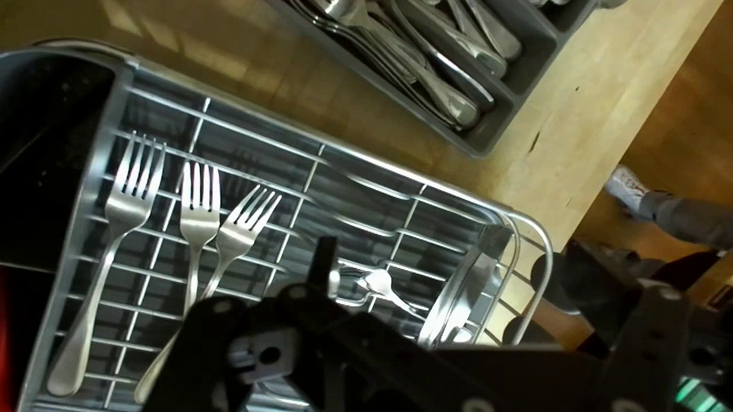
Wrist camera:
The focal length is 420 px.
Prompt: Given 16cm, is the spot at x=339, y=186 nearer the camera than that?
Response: no

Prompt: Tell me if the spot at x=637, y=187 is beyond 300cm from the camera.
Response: no

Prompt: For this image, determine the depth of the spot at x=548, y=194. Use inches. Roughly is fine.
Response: 17in

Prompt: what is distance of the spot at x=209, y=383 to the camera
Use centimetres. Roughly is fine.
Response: 8cm

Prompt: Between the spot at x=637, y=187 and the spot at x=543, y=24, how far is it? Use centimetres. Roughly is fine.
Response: 142cm

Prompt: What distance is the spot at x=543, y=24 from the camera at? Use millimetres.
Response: 347mm

